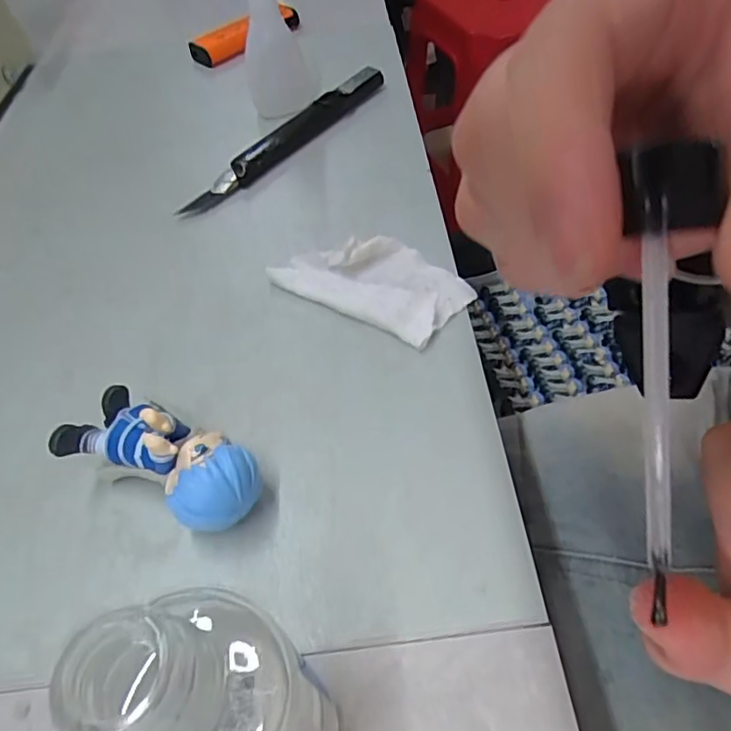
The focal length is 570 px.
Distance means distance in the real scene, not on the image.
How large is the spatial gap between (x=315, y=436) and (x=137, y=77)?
29.4 centimetres

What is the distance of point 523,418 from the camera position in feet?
1.286

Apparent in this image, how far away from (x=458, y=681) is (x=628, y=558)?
210 millimetres

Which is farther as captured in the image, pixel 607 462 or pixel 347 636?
pixel 607 462

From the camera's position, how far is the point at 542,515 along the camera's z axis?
32.3cm

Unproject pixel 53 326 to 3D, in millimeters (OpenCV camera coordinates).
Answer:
(-129, -16, 243)

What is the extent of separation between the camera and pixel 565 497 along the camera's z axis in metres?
0.327

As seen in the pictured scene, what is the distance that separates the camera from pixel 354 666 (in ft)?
0.523

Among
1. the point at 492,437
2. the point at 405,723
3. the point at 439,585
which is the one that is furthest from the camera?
the point at 492,437

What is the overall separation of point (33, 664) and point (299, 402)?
11.0 centimetres

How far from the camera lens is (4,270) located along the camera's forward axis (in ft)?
0.872

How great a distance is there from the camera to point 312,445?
8.01 inches

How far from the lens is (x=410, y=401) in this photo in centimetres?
20.9

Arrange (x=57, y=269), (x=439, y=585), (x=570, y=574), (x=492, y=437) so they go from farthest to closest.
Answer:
(x=570, y=574)
(x=57, y=269)
(x=492, y=437)
(x=439, y=585)

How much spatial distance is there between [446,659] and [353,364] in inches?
4.18

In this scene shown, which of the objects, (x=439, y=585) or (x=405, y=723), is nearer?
(x=405, y=723)

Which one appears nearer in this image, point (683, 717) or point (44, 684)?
point (44, 684)

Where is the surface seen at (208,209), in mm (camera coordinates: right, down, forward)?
(-77, -77, 285)

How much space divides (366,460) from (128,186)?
21.1 centimetres

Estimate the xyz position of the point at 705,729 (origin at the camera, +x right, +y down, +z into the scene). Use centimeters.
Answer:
(16.5, 17.7, 27.9)

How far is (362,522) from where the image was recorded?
0.184 m

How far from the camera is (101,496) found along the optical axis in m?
0.194

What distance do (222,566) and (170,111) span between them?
286 mm
